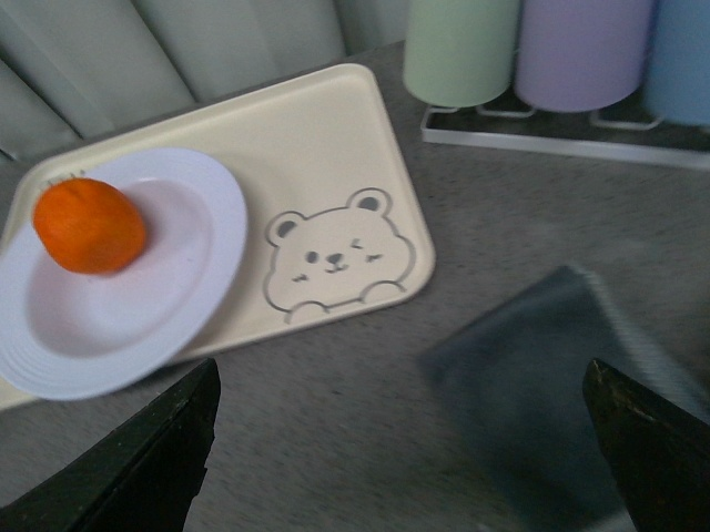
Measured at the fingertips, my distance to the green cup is 25.7 centimeters.
